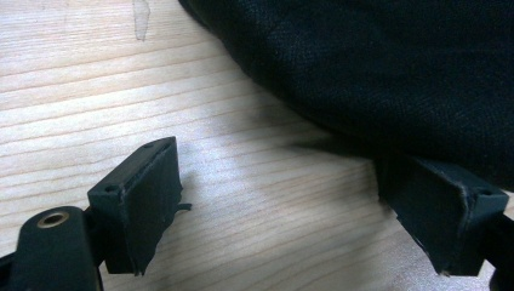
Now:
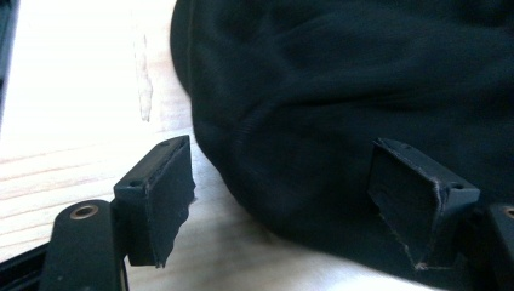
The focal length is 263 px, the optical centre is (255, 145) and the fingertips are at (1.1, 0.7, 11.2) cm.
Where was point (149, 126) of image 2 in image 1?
[144, 45]
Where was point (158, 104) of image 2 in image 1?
[155, 25]
